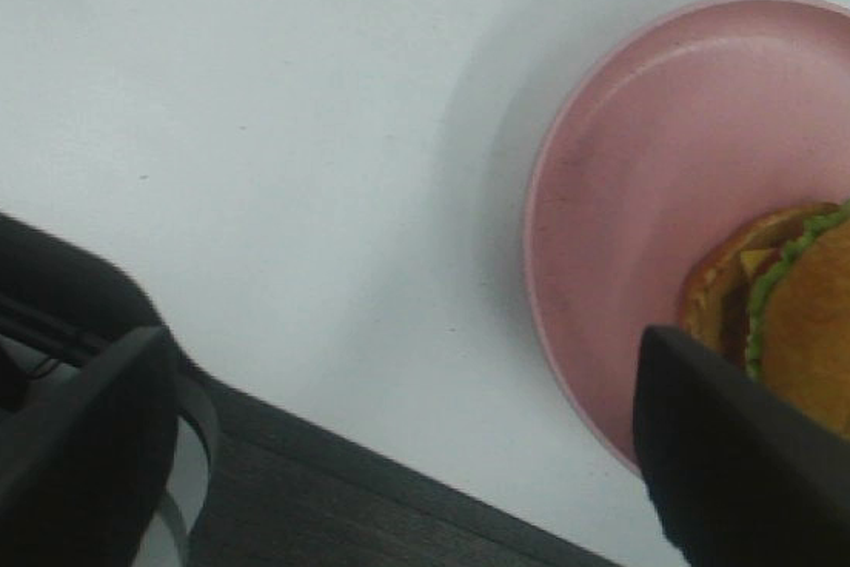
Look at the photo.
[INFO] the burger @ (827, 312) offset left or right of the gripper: Right: 0.14 m
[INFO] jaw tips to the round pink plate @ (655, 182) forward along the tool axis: 0.20 m
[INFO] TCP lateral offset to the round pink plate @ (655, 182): Right: 0.11 m
